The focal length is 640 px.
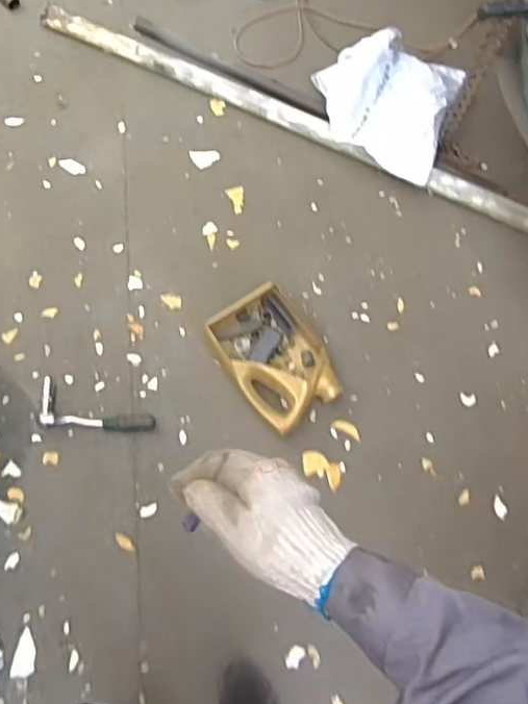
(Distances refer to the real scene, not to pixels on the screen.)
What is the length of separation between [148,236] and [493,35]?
920mm

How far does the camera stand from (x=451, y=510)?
4.800 ft

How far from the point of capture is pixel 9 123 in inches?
63.79

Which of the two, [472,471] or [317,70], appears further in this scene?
[317,70]

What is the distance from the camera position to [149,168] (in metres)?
1.62

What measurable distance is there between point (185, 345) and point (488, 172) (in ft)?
3.12

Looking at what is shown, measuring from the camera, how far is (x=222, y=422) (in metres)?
1.46

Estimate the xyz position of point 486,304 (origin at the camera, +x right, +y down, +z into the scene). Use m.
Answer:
(0.540, -0.135, 1.599)

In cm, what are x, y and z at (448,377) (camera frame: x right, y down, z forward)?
(42.2, 3.9, 154.3)

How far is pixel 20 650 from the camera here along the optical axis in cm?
129.6

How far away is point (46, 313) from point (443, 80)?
1209 mm

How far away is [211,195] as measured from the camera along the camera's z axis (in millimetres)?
1618

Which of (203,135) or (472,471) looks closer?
(472,471)

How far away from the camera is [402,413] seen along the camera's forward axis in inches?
59.16

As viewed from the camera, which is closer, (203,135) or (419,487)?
(419,487)

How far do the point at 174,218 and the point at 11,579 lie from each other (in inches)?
33.72

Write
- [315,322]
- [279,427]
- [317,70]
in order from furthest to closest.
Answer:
[317,70] → [315,322] → [279,427]

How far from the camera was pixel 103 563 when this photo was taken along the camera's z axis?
53.00 inches

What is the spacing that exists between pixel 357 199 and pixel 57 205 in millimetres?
778

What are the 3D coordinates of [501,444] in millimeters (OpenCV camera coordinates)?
(521, 181, 1516)

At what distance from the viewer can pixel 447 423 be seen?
150.8 cm

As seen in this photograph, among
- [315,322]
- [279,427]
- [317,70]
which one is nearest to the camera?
[279,427]

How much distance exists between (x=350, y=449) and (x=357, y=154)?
74.4cm
